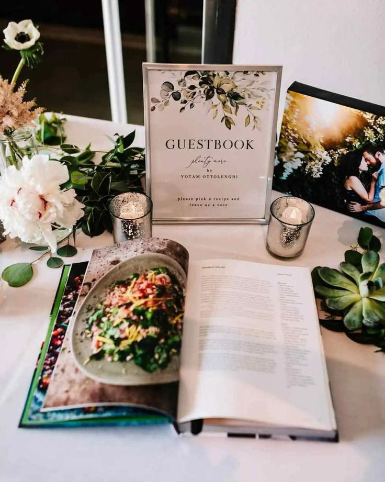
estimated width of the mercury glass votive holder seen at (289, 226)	6.5 centimetres.
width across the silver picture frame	20.8 centimetres.
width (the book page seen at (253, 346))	19.7 centimetres.
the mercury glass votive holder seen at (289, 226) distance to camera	109.9 centimetres.
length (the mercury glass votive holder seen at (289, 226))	9.8 centimetres.
